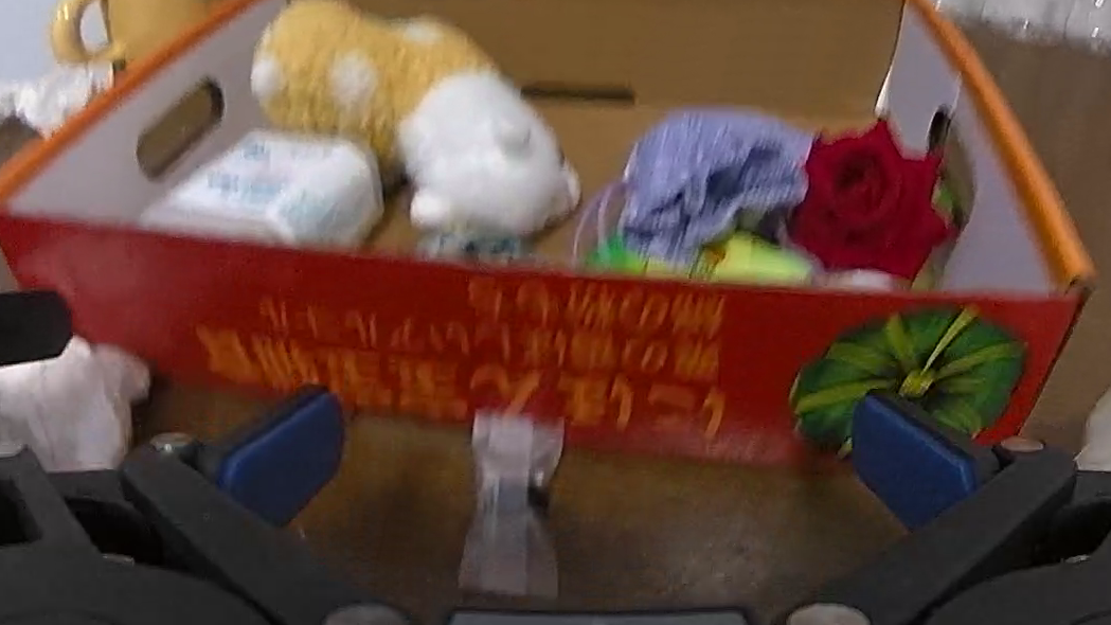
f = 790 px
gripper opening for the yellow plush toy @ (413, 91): 64 mm.
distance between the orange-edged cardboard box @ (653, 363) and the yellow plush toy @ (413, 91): 158 mm.
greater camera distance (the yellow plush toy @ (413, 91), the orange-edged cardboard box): The yellow plush toy.
